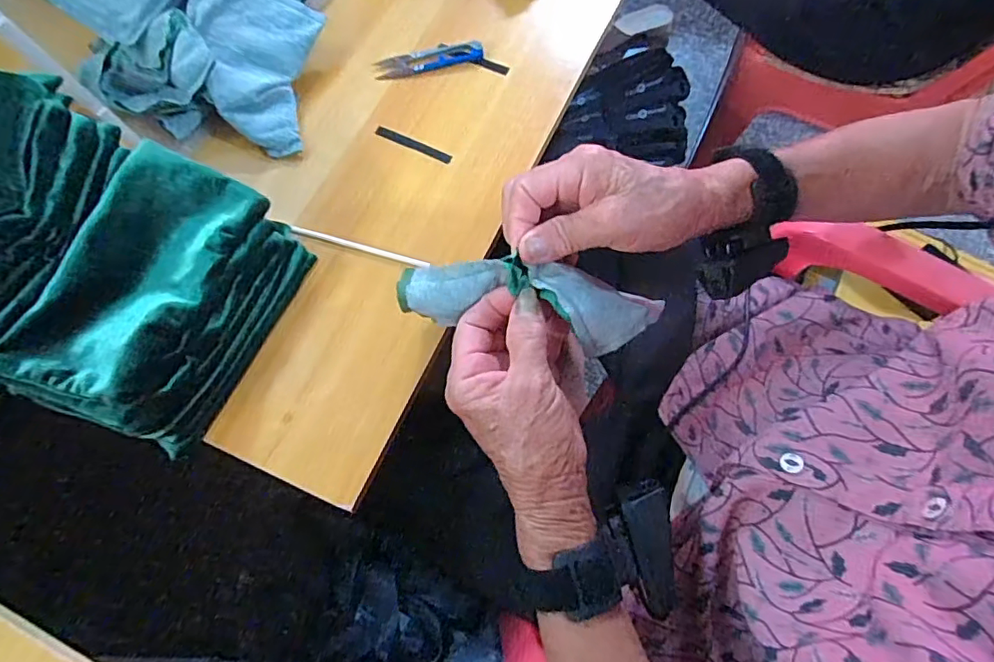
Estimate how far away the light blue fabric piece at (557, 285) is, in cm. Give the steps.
Edge pixels: (404, 270), (653, 325)
Actual size ≈ 15.8 cm
Apparent size = √((653 - 404)² + (325 - 270)²) = 255 px
Focal length ≈ 550 px
Distance from the camera = focal length × actual size / apparent size = 550 × 15.8 / 255 = 34.1 cm
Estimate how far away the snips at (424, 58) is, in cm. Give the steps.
Edge pixels: (374, 71), (484, 50)
Actual size ≈ 10.6 cm
Apparent size = √((484 - 374)² + (71 - 50)²) = 112 px
Distance from the camera = focal length × actual size / apparent size = 550 × 10.6 / 112 = 52.1 cm
